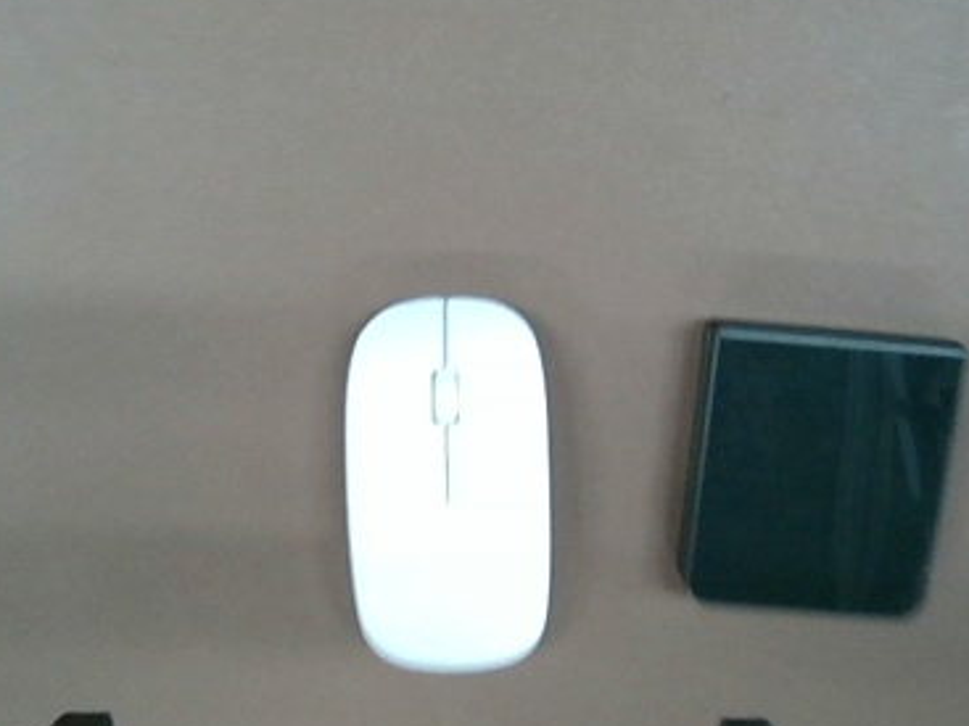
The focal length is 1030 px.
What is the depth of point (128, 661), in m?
0.32
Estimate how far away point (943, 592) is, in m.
0.31
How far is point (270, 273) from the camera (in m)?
0.30
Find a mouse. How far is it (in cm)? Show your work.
Position in the image: (447, 397)
Opposite edges: (441, 296), (454, 671)
Size in the image = sqrt((454 - 441)^2 + (671 - 296)^2) = 375 px
Physical size: about 11.1 cm
Distance = focal length * physical size / size in the image = 1030 * 11.1 / 375 = 30.5 cm
